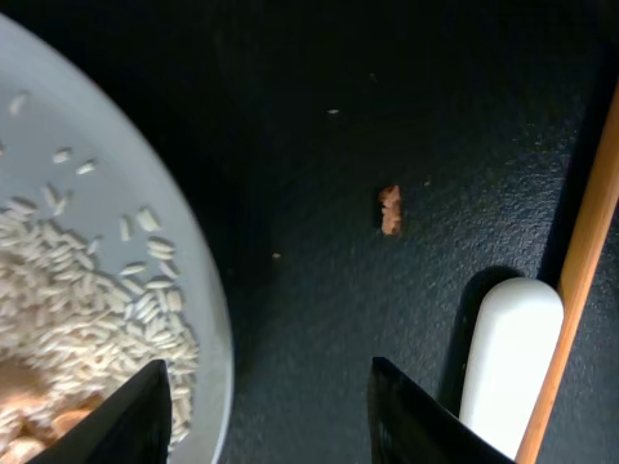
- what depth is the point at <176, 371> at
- About 122 millimeters from the camera.
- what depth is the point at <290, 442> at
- About 140 millimeters from the camera.
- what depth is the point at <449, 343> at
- About 138 millimeters from the camera.
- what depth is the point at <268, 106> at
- About 116 millimeters from the camera.
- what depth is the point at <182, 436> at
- About 127 millimeters from the camera.
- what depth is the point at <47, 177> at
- About 109 millimeters from the camera.
